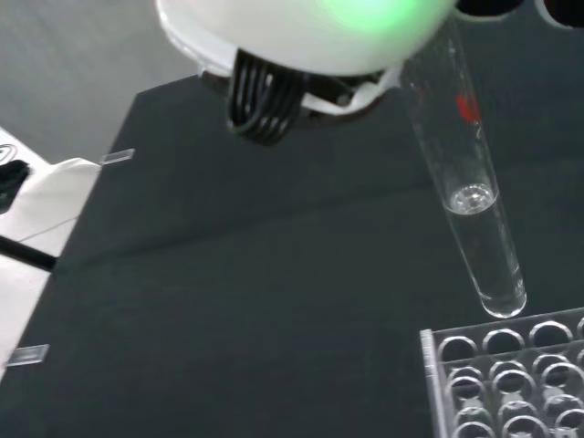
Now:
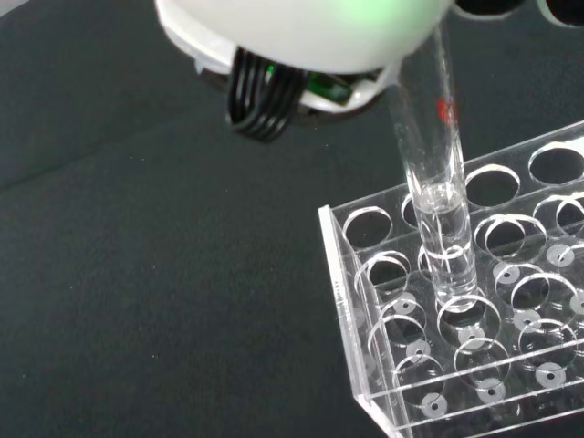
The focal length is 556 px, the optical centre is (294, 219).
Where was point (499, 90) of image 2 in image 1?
[560, 243]
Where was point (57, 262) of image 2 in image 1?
[190, 327]
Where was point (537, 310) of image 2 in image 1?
[577, 427]
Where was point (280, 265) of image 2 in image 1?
[374, 360]
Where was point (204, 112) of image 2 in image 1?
[314, 219]
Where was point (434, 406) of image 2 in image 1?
out of view
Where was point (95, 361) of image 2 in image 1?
[221, 415]
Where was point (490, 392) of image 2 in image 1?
out of view
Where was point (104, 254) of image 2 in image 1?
[229, 327]
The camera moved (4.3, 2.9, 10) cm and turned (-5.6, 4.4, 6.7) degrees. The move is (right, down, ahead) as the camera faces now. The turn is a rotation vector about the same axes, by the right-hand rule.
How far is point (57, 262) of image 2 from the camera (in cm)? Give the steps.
In image 1: (190, 327)
Lens distortion: small
Without the rotation = (190, 327) rotated by (5.6, -4.4, -6.7) degrees = (157, 287)
Parallax in x = 157 - 57 = 100 px
Pixels from centre = 157 - 294 = -137 px
Depth = (focal length × move right - pixels from centre × move ahead) / parallax = (556 × 4.3 - (-137) × 10) / 100 = (2390.8 - (-1370)) / 100 = 3760.8 / 100 = 37.6 cm
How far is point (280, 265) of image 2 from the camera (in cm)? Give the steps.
In image 1: (374, 360)
Lens distortion: small
Without the rotation = (374, 360) rotated by (5.6, -4.4, -6.7) degrees = (342, 295)
Parallax in x = 342 - 280 = 62 px
Pixels from centre = 342 - 294 = 48 px
Depth = (focal length × move right - pixels from centre × move ahead) / parallax = (556 × 4.3 - 48 × 10) / 62 = (2390.8 - 480) / 62 = 1910.8 / 62 = 30.8 cm
